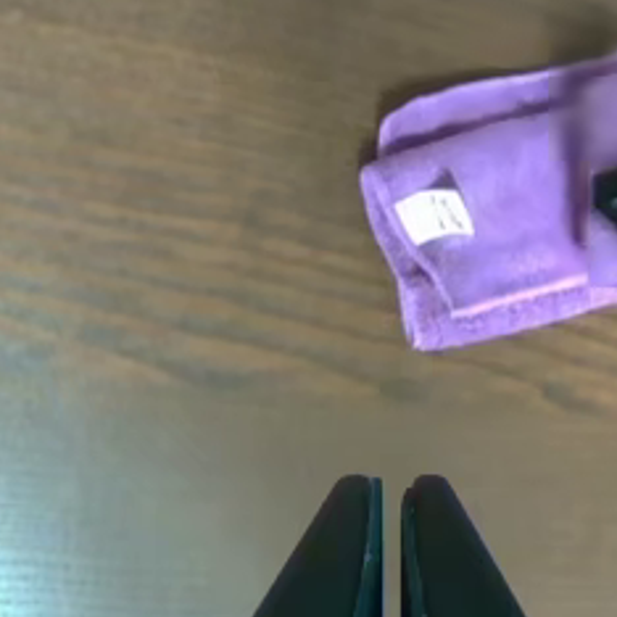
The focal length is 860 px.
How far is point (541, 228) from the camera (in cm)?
39.7
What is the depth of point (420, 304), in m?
0.387
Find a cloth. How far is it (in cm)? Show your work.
Pixel: (539, 228)
Opposite edges: (524, 74), (583, 312)
Size in the image = sqrt((583 - 524)^2 + (312 - 74)^2) = 245 px
Physical size ≈ 11.8 cm
Distance from the camera = focal length * physical size / size in the image = 860 * 11.8 / 245 = 41.4 cm
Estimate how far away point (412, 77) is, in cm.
40.3
